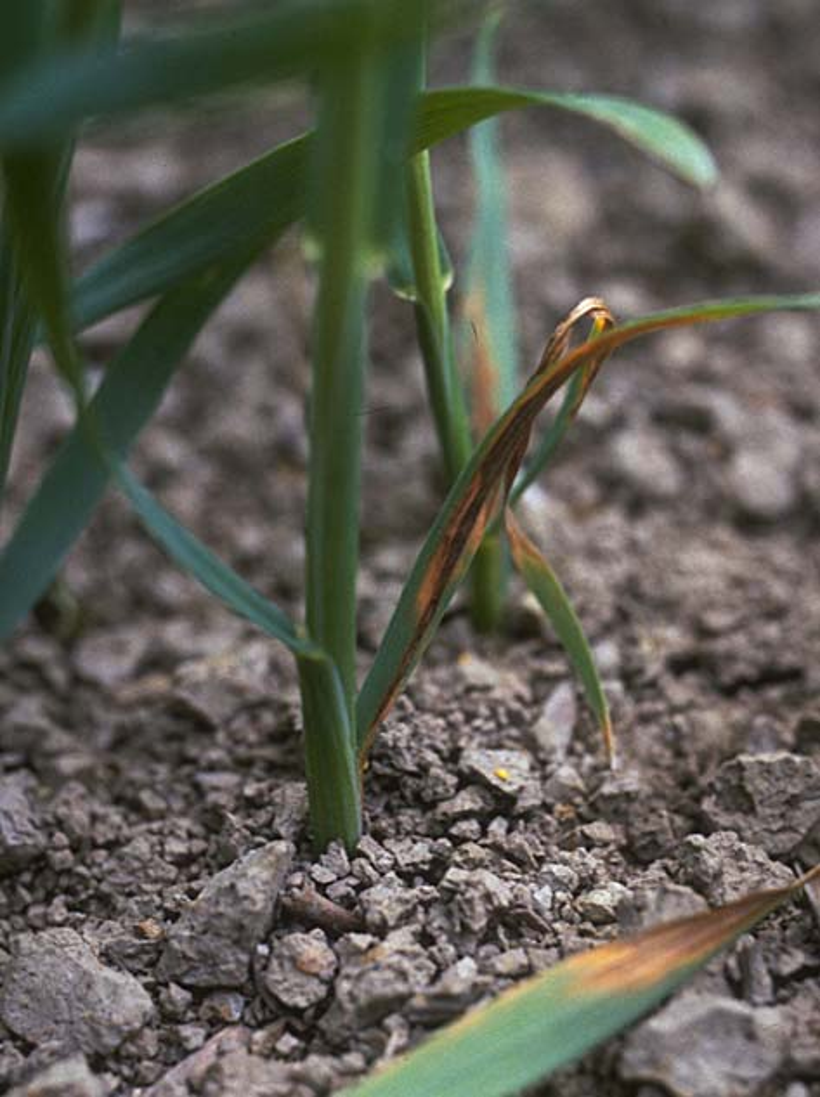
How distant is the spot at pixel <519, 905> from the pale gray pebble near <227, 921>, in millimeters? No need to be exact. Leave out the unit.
35
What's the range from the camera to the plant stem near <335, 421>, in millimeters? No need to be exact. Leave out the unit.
242
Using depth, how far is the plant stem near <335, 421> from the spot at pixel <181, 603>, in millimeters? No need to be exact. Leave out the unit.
123
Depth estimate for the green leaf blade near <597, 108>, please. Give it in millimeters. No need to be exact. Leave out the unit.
271
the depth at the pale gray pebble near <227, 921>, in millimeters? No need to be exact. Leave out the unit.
267
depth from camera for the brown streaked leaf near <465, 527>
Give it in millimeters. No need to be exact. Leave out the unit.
269
